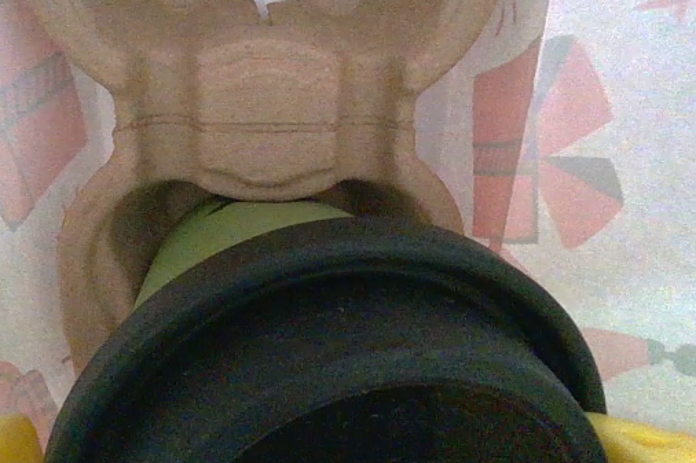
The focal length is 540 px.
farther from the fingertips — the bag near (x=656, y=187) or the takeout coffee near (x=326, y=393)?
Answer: the bag
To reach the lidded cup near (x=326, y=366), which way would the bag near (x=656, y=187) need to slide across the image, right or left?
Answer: left
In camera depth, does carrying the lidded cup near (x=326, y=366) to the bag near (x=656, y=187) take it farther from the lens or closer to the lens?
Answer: farther
